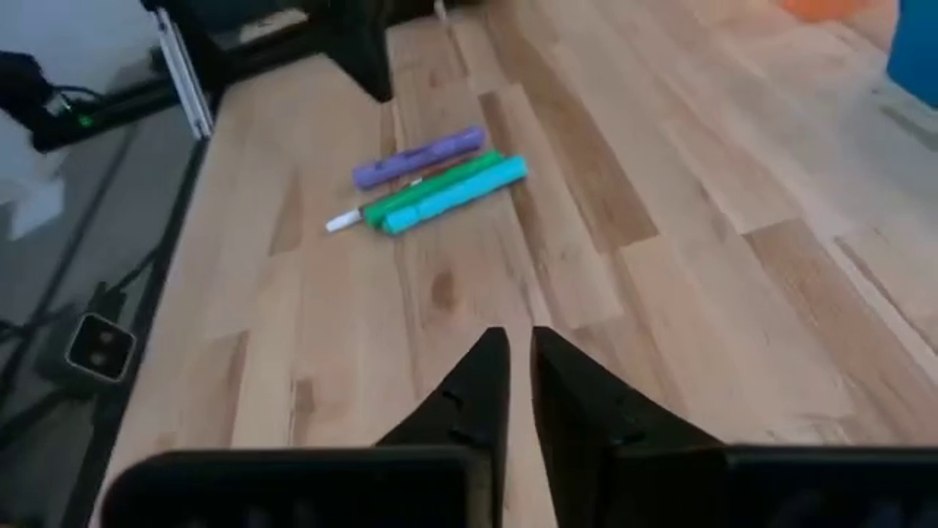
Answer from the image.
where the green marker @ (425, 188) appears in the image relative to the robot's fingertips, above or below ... Above.
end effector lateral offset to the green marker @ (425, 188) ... Left: 5.3 cm.
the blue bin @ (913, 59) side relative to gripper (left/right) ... Right.
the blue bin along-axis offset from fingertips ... 26.0 cm.
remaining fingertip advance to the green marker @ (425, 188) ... 28.6 cm.
